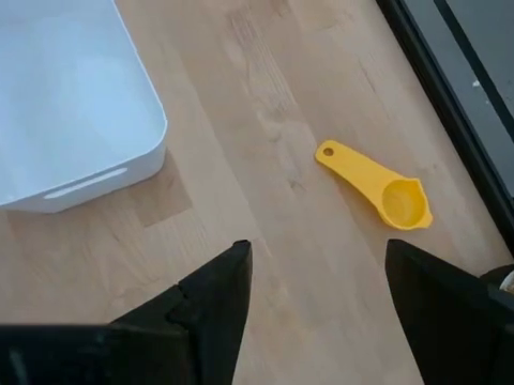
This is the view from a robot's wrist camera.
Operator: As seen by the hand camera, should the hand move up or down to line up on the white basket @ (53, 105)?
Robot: Up
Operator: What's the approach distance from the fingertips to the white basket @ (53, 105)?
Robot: 22.0 centimetres
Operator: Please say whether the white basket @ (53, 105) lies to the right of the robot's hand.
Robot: Nope
